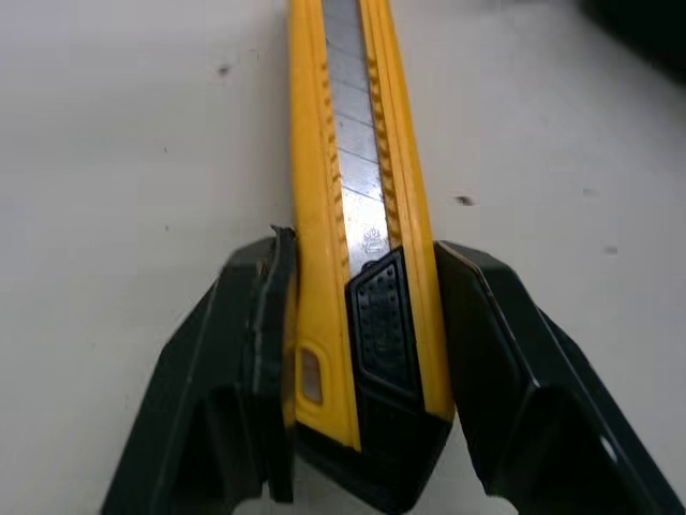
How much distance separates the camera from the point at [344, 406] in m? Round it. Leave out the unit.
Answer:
0.08
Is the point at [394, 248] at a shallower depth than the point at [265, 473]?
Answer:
No.
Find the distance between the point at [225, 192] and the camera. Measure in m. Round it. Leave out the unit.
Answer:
0.11
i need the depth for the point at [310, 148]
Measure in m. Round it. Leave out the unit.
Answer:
0.10
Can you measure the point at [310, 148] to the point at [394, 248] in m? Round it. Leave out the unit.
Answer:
0.03
